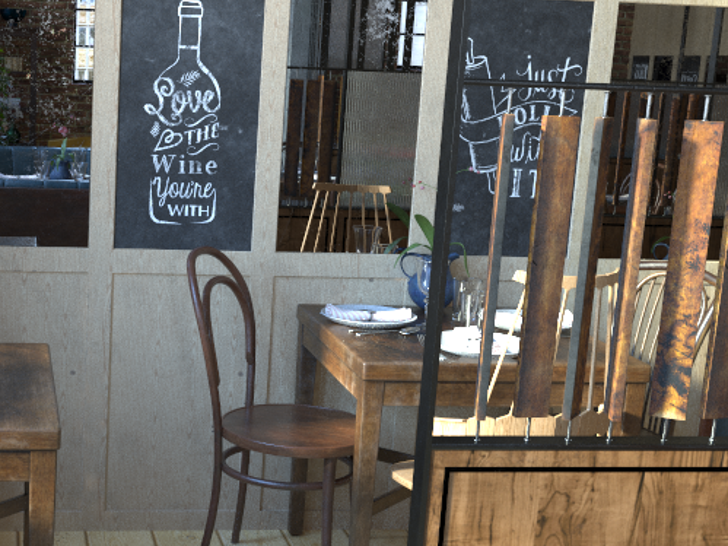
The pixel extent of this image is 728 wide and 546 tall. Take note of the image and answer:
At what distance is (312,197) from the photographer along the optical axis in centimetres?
386

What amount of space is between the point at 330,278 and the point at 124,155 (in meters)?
0.73

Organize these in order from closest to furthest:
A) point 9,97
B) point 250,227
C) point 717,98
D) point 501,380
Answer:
point 501,380 < point 9,97 < point 250,227 < point 717,98

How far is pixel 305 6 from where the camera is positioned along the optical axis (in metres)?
3.76

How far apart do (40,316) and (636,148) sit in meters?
2.06

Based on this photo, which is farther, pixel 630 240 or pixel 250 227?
pixel 250 227

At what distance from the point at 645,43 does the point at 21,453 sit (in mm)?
2436

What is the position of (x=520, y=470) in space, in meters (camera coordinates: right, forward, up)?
(0.26, 2.22, -0.33)

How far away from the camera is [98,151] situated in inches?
144

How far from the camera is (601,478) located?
226 centimetres

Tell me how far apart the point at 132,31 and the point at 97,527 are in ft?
4.90

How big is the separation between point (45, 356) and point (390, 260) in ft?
4.24

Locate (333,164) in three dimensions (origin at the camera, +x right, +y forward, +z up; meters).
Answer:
(-0.10, 3.86, 0.32)

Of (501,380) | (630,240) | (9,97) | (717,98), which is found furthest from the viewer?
(717,98)

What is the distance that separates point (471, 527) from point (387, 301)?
5.90 ft

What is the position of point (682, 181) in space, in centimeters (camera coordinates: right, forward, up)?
(51, 223, 15)

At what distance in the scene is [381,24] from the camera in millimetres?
3828

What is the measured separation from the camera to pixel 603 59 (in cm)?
402

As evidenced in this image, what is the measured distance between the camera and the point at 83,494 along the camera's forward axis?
3821mm

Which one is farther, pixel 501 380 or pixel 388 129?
pixel 388 129

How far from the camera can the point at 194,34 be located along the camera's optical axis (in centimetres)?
368

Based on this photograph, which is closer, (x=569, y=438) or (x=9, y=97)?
(x=569, y=438)

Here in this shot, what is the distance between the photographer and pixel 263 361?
3901 mm
